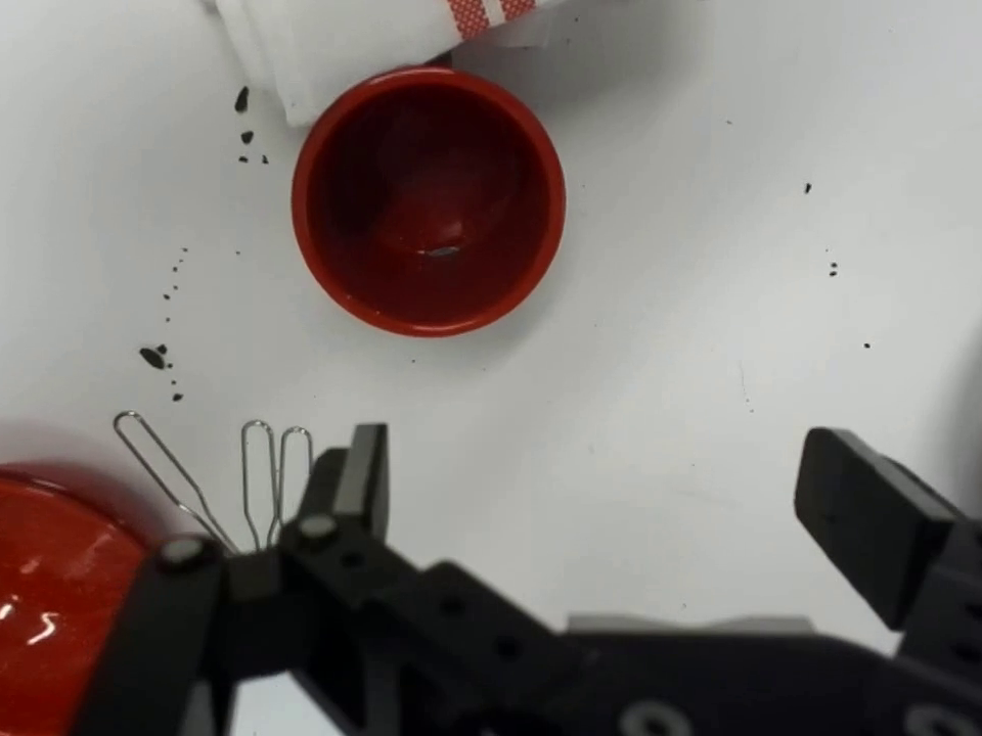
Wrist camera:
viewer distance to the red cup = 0.33m
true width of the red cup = 0.09m
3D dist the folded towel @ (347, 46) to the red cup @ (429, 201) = 0.09m
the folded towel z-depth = 0.25m
